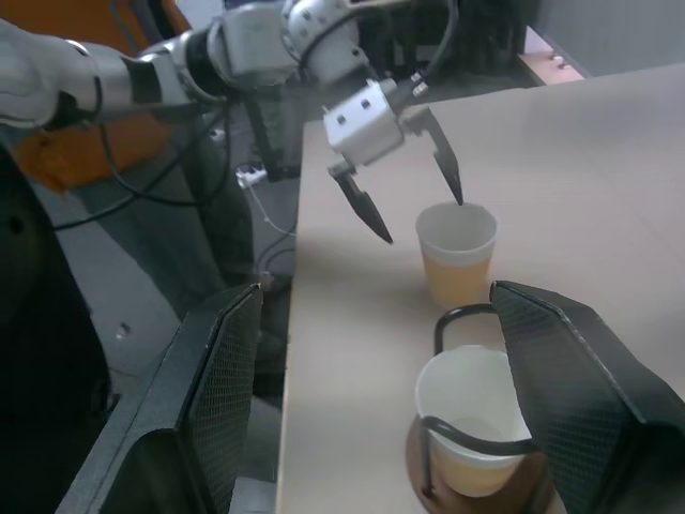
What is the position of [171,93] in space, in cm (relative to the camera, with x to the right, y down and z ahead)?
(-15.1, -15.2, 38.9)

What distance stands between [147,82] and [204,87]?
51 millimetres

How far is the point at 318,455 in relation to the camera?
32.5 cm

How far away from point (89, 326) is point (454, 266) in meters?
0.315

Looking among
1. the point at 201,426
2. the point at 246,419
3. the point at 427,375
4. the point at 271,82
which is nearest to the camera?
the point at 201,426

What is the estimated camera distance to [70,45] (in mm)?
331

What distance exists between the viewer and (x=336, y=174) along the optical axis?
0.355 metres

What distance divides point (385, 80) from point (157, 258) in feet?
2.775

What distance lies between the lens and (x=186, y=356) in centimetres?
6.9

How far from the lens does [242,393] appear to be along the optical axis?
0.085 metres

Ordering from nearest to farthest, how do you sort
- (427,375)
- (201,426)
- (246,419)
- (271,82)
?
(201,426) → (246,419) → (427,375) → (271,82)

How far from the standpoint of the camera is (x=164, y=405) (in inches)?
2.41

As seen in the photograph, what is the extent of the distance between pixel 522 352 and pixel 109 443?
7.6 cm

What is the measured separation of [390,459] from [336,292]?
0.178 meters

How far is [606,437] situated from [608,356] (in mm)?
12

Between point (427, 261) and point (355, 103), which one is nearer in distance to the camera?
point (355, 103)

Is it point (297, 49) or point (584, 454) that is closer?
point (584, 454)

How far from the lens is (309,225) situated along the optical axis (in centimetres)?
53.6

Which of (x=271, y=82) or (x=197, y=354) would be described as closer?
(x=197, y=354)

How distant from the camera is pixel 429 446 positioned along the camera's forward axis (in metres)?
0.244

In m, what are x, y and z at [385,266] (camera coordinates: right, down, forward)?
(0.055, 0.009, 0.459)

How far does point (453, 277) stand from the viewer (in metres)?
0.374

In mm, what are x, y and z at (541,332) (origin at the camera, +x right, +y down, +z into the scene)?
(39, 14, 81)
